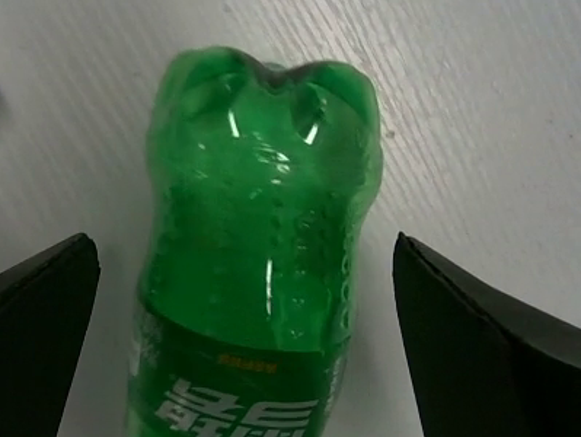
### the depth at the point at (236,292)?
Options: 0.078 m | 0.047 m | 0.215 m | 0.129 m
0.129 m

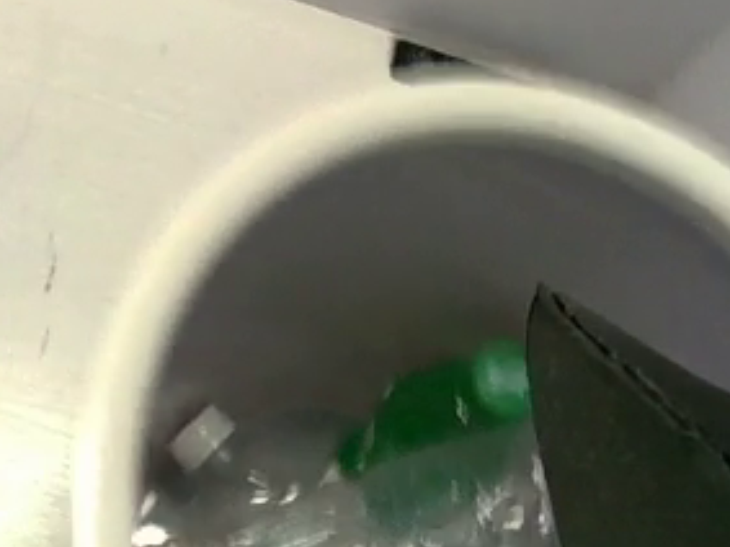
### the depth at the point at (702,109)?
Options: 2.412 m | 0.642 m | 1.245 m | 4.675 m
0.642 m

